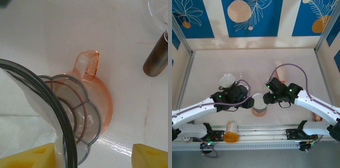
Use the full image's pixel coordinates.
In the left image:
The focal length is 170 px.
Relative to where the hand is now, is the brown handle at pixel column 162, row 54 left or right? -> right
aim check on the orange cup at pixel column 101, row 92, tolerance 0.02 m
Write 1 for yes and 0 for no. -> 0
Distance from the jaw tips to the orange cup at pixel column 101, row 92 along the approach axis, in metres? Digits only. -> 0.147
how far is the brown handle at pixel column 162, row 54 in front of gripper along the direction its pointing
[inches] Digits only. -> 3.4
